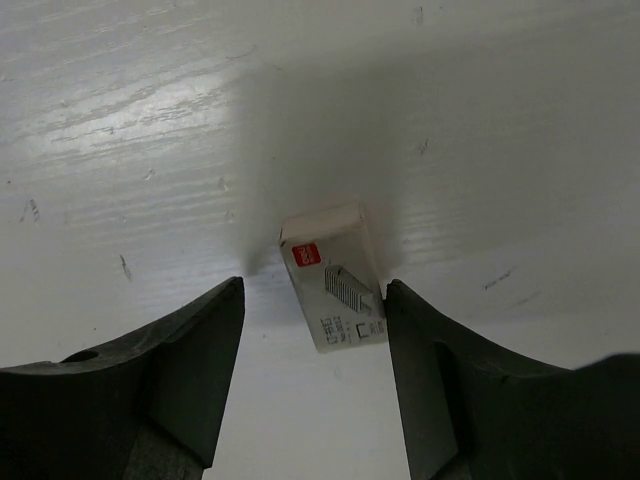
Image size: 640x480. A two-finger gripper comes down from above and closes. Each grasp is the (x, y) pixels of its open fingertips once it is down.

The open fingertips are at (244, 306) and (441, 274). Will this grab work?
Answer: Yes

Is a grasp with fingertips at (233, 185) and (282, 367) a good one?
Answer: No

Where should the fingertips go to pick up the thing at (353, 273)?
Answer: [[272, 291], [407, 261]]

